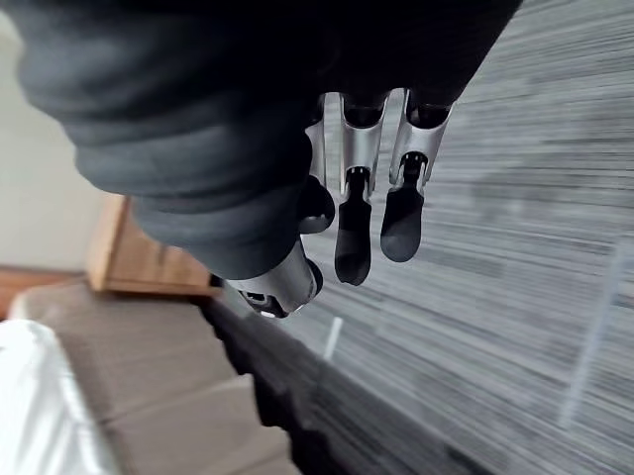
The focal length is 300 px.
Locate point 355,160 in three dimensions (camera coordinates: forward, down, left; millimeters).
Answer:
(148, -44, -23)

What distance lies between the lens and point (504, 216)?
0.547 meters

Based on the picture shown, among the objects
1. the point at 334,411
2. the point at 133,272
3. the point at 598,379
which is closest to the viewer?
the point at 598,379

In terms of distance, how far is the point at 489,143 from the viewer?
588 millimetres

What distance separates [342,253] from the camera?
14.5 centimetres

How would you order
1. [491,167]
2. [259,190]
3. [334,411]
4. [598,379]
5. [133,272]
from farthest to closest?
[133,272]
[334,411]
[491,167]
[598,379]
[259,190]

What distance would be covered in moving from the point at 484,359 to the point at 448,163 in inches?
15.66

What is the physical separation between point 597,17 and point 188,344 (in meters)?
1.232

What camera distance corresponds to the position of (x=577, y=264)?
1.521 feet

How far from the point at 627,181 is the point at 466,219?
23.1cm

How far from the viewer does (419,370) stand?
62.1 cm

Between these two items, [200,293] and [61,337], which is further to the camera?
[200,293]

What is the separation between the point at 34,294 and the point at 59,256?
16.9cm

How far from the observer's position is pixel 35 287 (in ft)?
3.263

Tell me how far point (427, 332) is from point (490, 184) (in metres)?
0.319

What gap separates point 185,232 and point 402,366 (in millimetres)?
682

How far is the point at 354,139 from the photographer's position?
139mm

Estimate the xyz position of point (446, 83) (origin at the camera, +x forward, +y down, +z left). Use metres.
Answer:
(0.077, -0.043, -0.035)

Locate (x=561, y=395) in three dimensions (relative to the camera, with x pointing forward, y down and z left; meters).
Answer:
(0.452, 0.223, -0.385)

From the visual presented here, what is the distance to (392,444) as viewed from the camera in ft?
2.119

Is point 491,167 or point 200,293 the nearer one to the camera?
point 491,167

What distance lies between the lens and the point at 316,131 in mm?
125

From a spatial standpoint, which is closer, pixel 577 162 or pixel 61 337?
pixel 577 162
